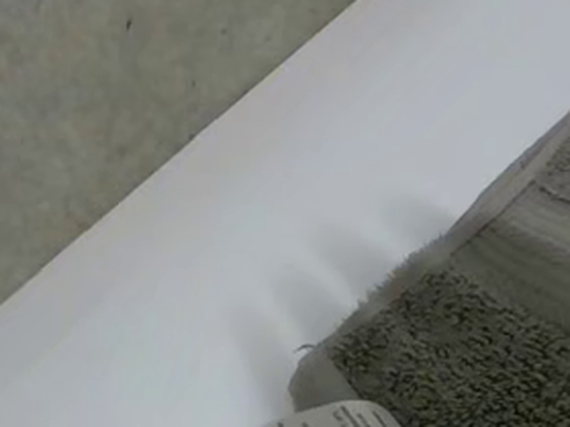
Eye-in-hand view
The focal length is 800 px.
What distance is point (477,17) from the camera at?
42.5 cm
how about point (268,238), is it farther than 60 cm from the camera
no
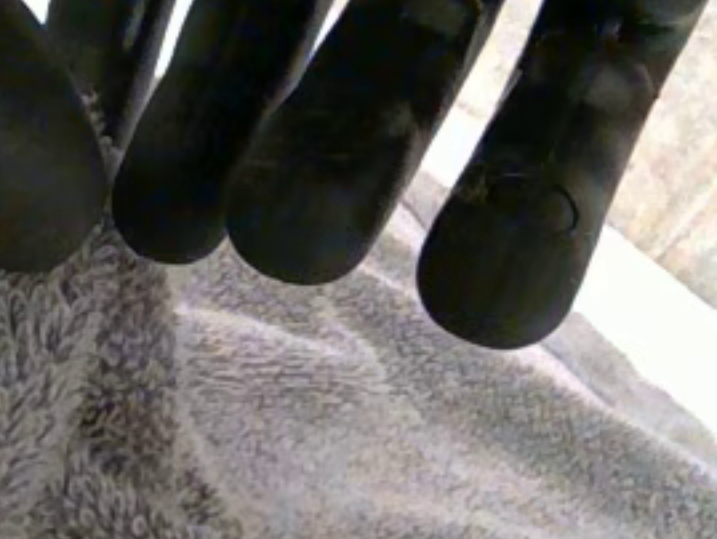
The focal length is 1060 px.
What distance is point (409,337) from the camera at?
32.5 cm
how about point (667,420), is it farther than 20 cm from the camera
yes
